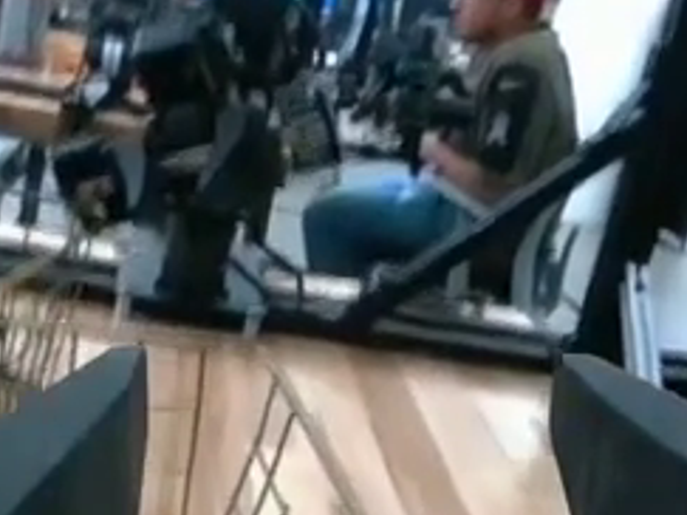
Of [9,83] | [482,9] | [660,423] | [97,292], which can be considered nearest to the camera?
[660,423]

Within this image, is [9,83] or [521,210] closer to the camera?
[521,210]

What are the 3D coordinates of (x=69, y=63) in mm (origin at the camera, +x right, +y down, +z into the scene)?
(-693, -488, 2257)

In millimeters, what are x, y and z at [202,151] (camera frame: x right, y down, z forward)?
(-94, -70, 600)

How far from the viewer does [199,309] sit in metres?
0.77

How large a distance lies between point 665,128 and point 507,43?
146.6 centimetres

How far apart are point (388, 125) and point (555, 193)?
1.32 m

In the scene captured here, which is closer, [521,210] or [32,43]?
[521,210]

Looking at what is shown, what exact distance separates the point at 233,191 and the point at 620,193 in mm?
389

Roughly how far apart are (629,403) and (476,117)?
1951 millimetres

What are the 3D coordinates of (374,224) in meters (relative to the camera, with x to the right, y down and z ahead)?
(0.067, -0.075, 2.106)

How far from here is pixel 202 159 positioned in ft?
1.96

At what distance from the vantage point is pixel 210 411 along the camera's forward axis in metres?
0.62

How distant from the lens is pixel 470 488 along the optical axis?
599mm

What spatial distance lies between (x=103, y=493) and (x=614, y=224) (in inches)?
30.65

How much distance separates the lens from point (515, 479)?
2.058 ft

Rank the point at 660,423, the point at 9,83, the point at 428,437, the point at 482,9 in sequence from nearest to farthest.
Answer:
the point at 660,423 < the point at 428,437 < the point at 9,83 < the point at 482,9

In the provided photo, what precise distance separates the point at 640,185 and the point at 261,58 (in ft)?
1.19

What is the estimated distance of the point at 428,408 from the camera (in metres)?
0.71

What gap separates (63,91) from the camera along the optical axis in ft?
6.32

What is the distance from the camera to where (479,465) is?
0.64m

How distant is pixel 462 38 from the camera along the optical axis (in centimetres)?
222.7

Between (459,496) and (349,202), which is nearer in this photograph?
(459,496)
